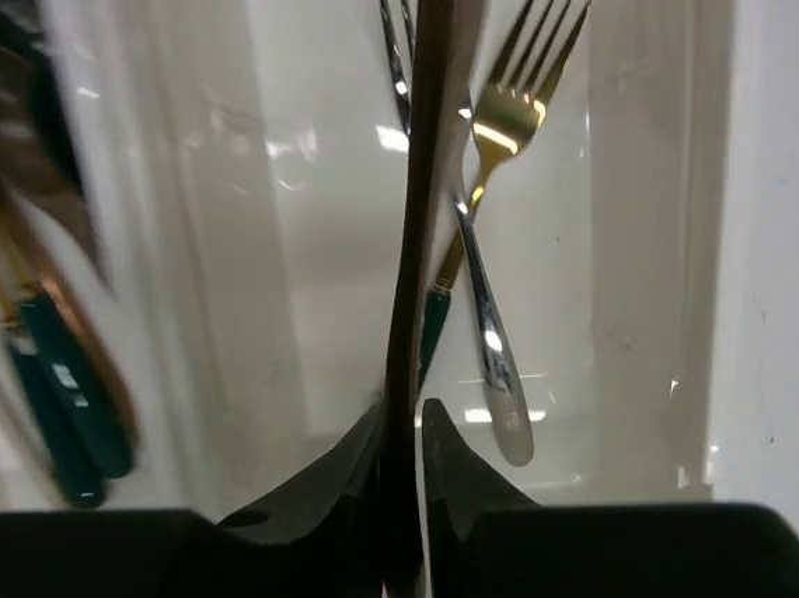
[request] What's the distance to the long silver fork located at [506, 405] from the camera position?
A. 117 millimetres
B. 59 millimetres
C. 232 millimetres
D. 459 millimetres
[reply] C
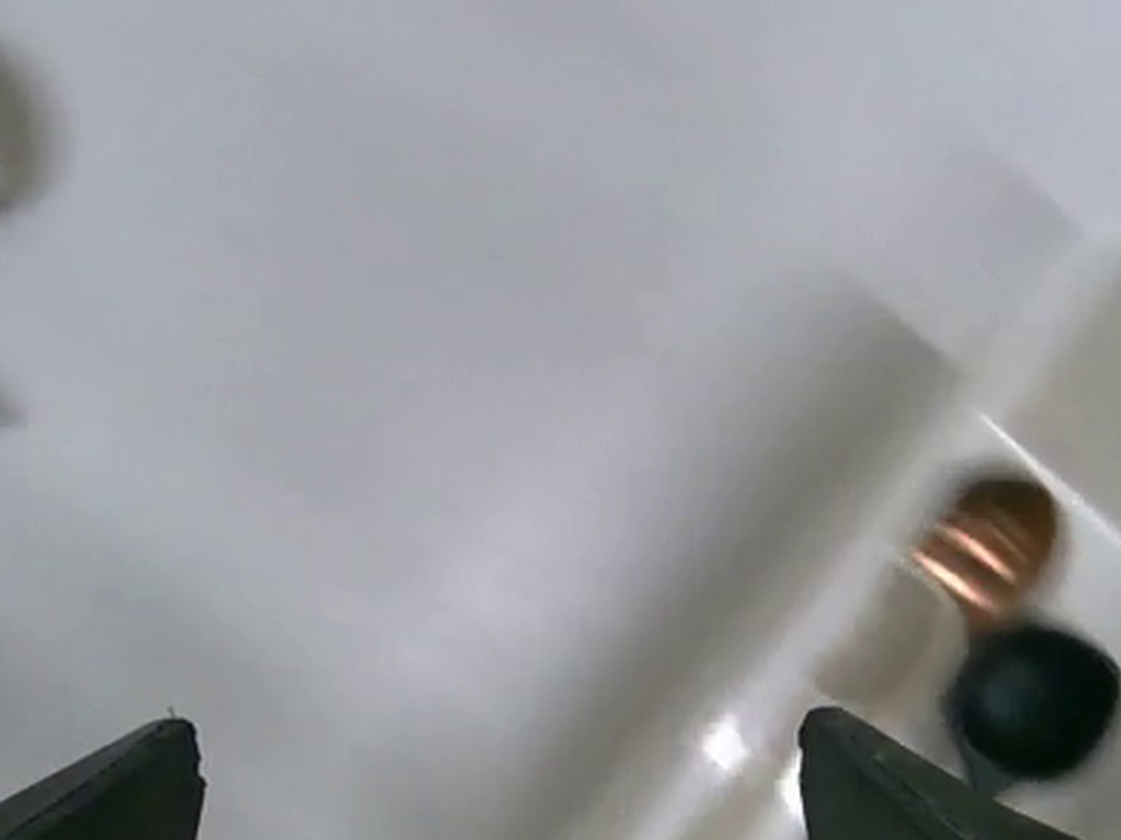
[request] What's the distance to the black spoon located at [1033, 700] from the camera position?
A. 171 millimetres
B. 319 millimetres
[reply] B
